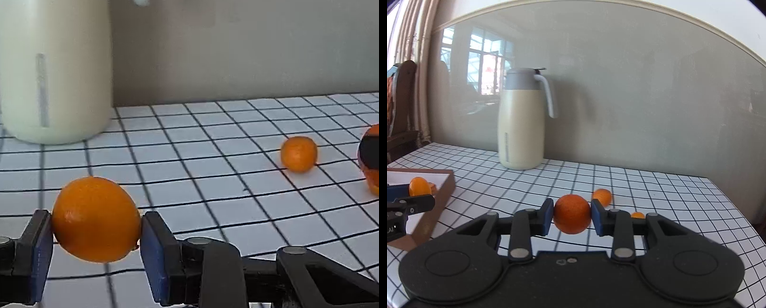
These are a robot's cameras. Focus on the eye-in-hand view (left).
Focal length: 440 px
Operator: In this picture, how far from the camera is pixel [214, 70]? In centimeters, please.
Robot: Roughly 63 centimeters.
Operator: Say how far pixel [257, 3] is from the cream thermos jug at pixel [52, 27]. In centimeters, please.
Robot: Roughly 33 centimeters.
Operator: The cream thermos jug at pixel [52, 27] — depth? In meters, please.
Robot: Roughly 0.41 meters.
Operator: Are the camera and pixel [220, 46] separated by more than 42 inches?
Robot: No.
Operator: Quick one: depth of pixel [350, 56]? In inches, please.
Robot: Roughly 27 inches.
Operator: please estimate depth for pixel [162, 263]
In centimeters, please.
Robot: Roughly 11 centimeters.
